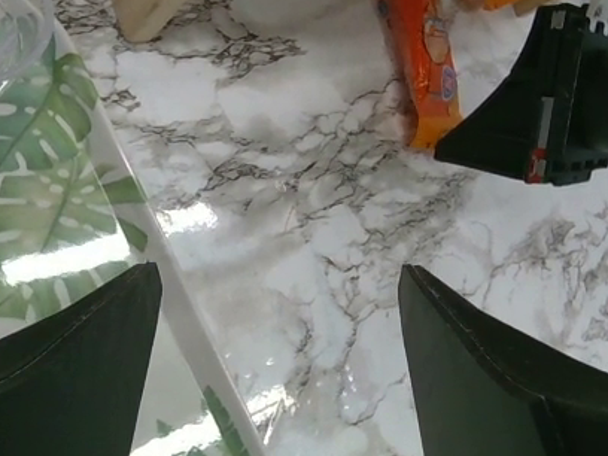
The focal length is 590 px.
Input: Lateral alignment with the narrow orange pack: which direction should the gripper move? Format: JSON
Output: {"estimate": "right"}
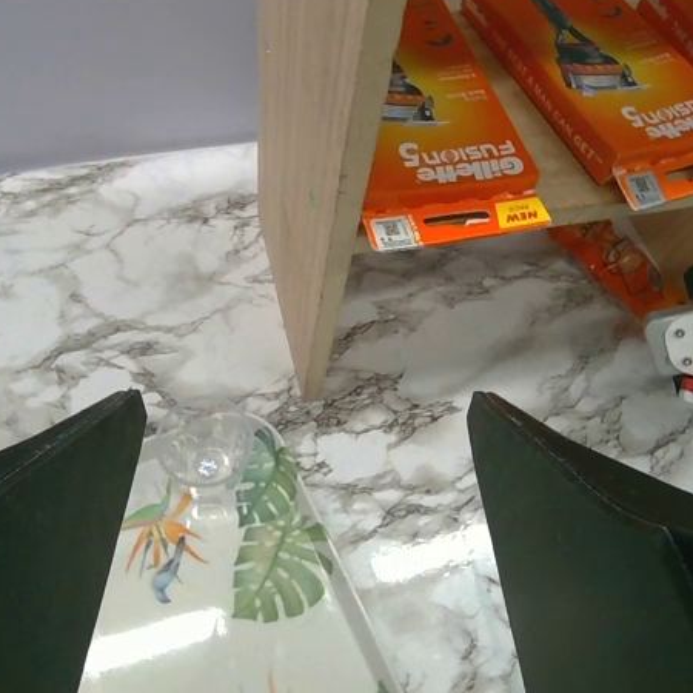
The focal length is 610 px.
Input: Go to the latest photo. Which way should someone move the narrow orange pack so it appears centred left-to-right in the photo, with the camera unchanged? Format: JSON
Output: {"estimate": "left"}
